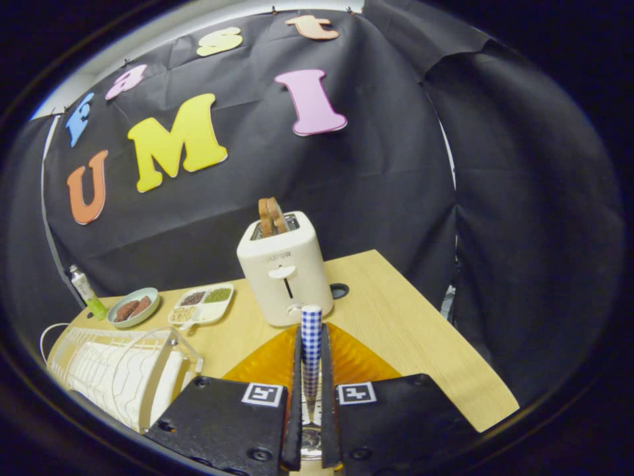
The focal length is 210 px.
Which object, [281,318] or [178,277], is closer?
[281,318]

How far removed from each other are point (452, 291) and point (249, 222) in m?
0.84

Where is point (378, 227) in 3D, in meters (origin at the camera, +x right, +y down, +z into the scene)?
(0.186, -0.036, 0.632)

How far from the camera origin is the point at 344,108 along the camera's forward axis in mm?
522

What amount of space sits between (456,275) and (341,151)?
0.67m

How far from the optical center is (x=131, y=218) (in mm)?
519

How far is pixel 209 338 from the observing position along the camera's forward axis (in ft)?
1.00

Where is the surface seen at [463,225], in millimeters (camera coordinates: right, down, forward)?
(502, -52, 598)

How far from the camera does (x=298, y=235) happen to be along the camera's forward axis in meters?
0.28

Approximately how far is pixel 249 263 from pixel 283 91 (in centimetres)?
59.4

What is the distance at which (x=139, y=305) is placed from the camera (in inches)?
17.21

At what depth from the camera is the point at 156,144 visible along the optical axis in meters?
0.47

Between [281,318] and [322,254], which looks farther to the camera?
[322,254]

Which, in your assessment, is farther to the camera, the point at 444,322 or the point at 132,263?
the point at 132,263

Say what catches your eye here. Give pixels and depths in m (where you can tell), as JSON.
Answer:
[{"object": "spoon", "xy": [312, 344], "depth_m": 0.112}, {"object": "round dish", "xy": [133, 307]}, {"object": "white divided tray", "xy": [201, 305], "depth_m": 0.405}, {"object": "small tube", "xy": [85, 291]}, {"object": "black cloth wall", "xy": [386, 184], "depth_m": 0.596}, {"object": "wooden table", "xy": [412, 330], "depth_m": 0.250}]

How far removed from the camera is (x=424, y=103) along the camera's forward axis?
500 mm

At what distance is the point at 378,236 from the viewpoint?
640 mm

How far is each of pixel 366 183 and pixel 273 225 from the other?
0.37 m
